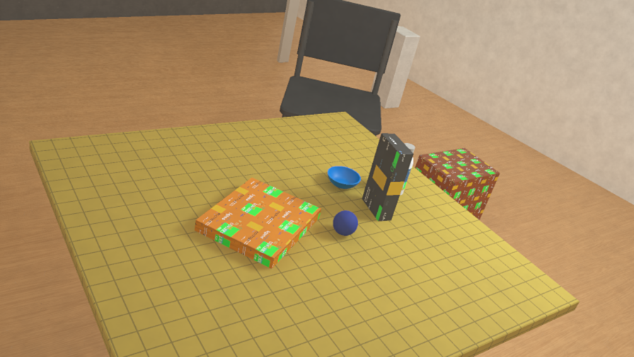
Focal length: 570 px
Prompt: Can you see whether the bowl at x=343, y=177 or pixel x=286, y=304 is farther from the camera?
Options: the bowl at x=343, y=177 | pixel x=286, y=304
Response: the bowl at x=343, y=177

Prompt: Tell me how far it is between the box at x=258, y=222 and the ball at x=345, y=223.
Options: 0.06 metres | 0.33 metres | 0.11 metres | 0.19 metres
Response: 0.19 metres

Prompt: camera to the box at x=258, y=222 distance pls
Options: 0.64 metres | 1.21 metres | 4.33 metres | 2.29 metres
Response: 1.21 metres

